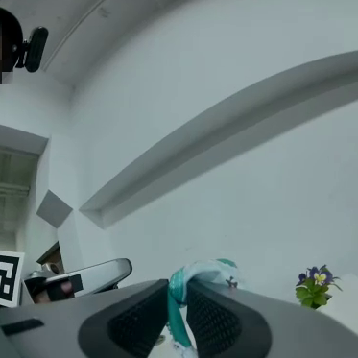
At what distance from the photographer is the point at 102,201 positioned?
0.85m

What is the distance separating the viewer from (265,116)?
1.885 ft

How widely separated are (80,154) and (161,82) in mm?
729

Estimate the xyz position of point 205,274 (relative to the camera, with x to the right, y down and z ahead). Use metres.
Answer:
(0.019, 0.068, 0.088)

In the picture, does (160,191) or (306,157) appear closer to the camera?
(306,157)

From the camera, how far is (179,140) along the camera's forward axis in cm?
63.3

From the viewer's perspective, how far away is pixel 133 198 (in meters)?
0.81

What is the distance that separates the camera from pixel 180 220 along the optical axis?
0.64 m

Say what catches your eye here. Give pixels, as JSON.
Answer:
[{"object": "pouch", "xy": [175, 313]}]

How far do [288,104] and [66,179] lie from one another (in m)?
1.32

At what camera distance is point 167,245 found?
0.65 metres

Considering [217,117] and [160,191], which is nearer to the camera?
[217,117]

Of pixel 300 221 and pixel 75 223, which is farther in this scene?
pixel 75 223

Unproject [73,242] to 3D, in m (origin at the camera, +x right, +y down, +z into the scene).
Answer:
(-0.685, 0.380, 0.746)

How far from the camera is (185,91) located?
592 mm

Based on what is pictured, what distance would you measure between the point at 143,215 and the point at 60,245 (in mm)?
782

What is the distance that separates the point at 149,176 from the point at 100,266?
66.0 cm

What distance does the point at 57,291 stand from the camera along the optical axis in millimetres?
98
